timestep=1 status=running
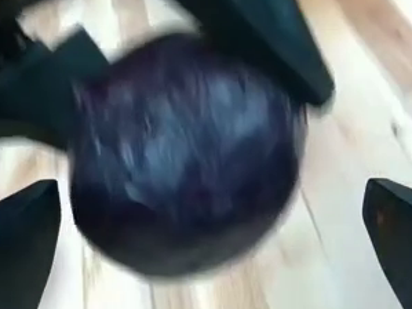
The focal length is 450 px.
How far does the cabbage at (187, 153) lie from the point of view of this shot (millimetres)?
roughly 87 millimeters
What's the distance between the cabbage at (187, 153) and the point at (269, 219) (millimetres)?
roughly 25 millimeters
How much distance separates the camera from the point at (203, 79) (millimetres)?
roughly 92 millimeters
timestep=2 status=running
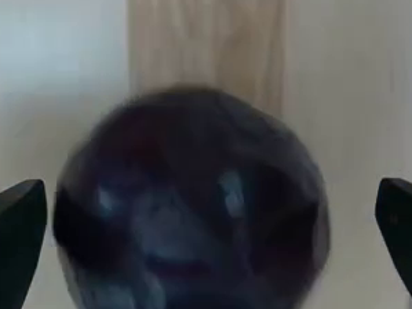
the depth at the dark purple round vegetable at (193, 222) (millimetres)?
roughly 86 millimeters
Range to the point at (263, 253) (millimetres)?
roughly 89 millimeters
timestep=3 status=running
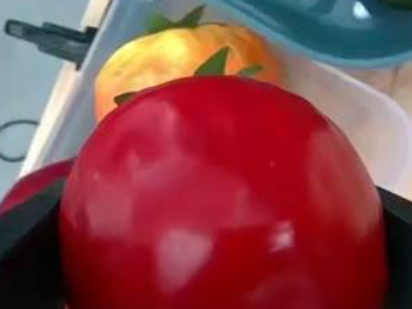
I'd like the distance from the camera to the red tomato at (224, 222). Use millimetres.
roughly 69 millimeters
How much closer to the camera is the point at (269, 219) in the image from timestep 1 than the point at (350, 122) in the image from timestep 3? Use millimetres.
112 millimeters
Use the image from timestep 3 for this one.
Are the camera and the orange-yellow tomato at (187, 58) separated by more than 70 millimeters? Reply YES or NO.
YES
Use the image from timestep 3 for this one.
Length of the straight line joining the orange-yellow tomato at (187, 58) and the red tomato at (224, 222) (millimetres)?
roughly 101 millimeters
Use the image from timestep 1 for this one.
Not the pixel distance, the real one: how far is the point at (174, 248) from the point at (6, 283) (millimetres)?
roughly 32 millimeters
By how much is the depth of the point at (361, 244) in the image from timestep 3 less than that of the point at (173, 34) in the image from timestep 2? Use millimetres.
50 millimeters
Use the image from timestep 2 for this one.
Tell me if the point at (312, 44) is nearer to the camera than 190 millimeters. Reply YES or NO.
YES
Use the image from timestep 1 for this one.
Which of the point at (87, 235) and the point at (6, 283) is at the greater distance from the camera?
the point at (87, 235)
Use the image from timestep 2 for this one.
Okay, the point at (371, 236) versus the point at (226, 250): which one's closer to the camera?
the point at (226, 250)
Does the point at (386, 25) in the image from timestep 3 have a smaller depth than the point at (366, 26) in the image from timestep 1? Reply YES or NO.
YES
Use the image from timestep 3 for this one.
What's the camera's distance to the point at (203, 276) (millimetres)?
roughly 69 millimeters
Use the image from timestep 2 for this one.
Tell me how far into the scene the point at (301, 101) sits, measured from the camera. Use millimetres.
roughly 136 millimeters
